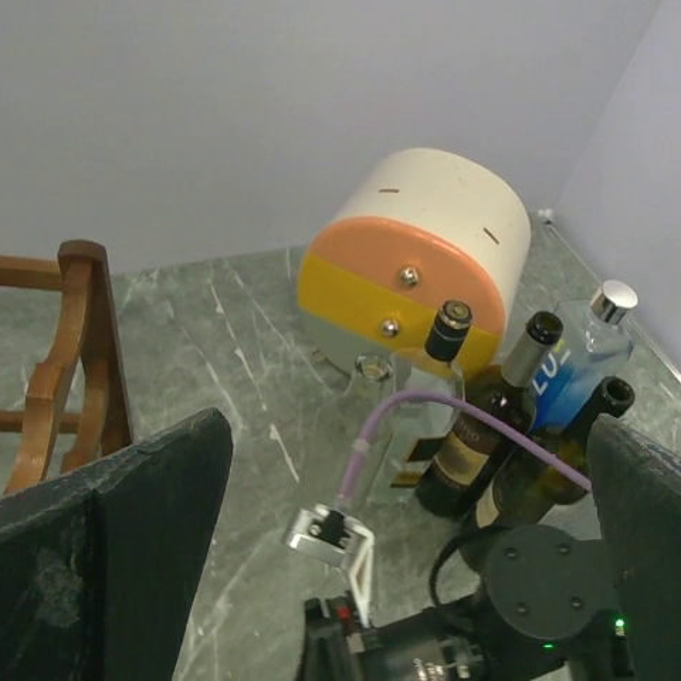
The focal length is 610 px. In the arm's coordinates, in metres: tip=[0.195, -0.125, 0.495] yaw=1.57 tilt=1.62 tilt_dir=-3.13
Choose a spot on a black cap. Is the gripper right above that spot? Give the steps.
Black cap: at (453, 319)
Spot straight below the gripper: below the image
Error right in the image ≈ 0.084 m
Error up in the image ≈ 0.252 m
Image right, in the arm's axes = (cos(yaw), sin(yaw)) = (cos(1.57), sin(1.57)) = (0.001, 1.000)
Image up, in the arm's axes = (-sin(yaw), cos(yaw)) = (-1.000, 0.001)
Move = error right × image right + error up × image up = 0.084 × (0.001, 1.000) + 0.252 × (-1.000, 0.001) = (-0.252, 0.084) m
Goal = tip + move = (0.195, -0.125) + (-0.252, 0.084) = (-0.057, -0.041) m
Length of the move = √((-0.252)² + 0.084²) = 0.266 m
Lined up (within 0.02 m)? 0.266 ≥ 0.02, so no
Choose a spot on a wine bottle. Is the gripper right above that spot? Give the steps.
Wine bottle: at (532, 488)
Spot straight below the gripper: below the image
Error right in the image ≈ 0.188 m
Error up in the image ≈ 0.176 m
Image right, in the arm's axes = (cos(yaw), sin(yaw)) = (cos(1.57), sin(1.57)) = (0.001, 1.000)
Image up, in the arm's axes = (-sin(yaw), cos(yaw)) = (-1.000, 0.001)
Move = error right × image right + error up × image up = 0.188 × (0.001, 1.000) + 0.176 × (-1.000, 0.001) = (-0.176, 0.188) m
Goal = tip + move = (0.195, -0.125) + (-0.176, 0.188) = (0.019, 0.063) m
Length of the move = √((-0.176)² + 0.188²) = 0.258 m
Lined up (within 0.02 m)? 0.258 ≥ 0.02, so no
